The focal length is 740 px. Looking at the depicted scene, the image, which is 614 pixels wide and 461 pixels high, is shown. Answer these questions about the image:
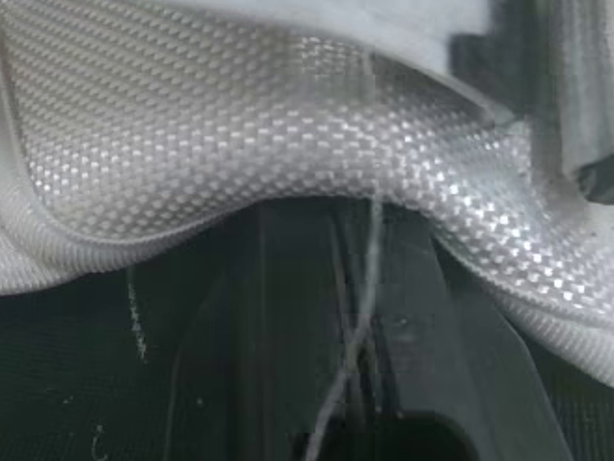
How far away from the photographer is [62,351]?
0.091m

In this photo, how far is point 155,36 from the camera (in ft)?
0.258

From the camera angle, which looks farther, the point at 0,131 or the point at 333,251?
the point at 0,131

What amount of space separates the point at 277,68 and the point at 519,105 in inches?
1.02

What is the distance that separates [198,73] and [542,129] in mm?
37

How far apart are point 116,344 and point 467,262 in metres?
0.043

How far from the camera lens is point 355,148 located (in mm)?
68

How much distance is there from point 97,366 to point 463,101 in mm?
53

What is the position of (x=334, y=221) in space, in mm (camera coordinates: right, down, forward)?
(2, -1, 67)

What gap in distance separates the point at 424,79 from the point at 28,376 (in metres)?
0.060

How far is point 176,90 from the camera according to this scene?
7.6cm

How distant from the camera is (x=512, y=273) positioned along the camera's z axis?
0.250 feet

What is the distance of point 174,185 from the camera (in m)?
0.073

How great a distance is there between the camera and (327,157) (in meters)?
0.068

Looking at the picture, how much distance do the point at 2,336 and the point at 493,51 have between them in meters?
0.069

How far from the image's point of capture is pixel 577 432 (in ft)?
0.278

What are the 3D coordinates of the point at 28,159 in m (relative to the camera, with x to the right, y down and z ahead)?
(-0.033, -0.008, 0.084)

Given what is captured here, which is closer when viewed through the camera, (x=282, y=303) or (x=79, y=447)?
(x=282, y=303)

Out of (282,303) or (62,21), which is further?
(62,21)

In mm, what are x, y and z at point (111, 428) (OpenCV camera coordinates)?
(-24, 24, 89)

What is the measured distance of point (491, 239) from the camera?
0.244 ft
